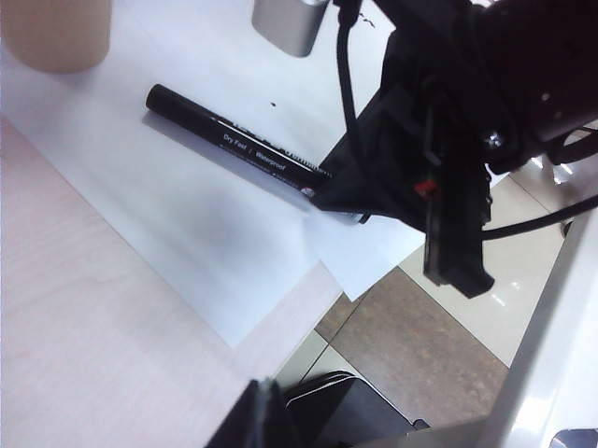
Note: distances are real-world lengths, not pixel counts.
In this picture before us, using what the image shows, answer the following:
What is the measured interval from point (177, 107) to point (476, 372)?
107.7 cm

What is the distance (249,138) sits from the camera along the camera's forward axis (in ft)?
0.766

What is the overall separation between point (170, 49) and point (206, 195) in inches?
4.00

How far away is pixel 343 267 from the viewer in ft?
0.779

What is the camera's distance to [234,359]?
197 millimetres

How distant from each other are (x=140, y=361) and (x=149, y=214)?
2.78 inches

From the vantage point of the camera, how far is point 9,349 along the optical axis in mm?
169

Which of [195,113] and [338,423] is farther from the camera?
[338,423]

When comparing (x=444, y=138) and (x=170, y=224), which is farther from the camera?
(x=170, y=224)

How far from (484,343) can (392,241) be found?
1007 mm

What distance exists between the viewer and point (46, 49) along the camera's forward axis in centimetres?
20.7

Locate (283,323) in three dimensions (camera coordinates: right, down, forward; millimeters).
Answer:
(-12, 49, 212)

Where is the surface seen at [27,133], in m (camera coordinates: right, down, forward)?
(-0.136, -0.045, 0.208)

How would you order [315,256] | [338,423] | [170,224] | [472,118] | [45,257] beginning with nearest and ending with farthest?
[472,118], [45,257], [170,224], [315,256], [338,423]

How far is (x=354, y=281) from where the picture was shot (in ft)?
0.774

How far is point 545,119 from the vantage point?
0.491ft

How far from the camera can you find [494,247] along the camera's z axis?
50.45 inches

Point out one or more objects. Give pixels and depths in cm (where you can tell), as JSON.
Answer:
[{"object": "cup", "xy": [57, 32], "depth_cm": 20.0}, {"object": "marker", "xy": [224, 140], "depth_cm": 23.3}, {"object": "metal cylinder", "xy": [289, 21]}]
